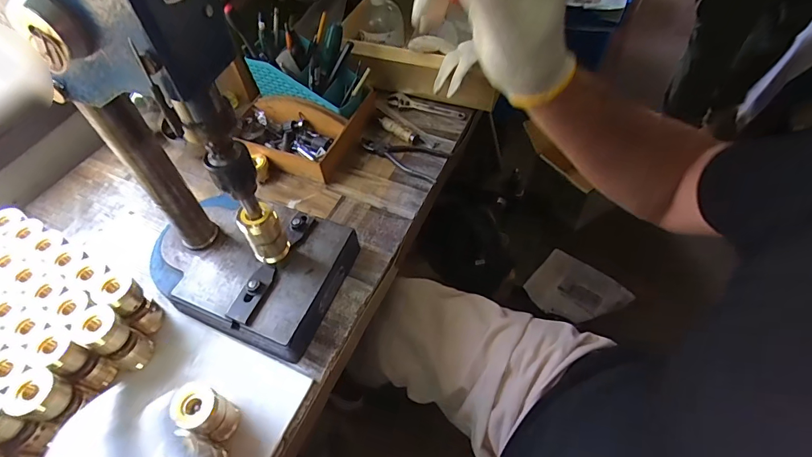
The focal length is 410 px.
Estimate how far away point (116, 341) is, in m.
0.446
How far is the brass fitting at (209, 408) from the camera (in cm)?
42.0
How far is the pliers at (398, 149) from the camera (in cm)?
67.4
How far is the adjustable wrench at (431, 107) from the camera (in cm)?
73.5
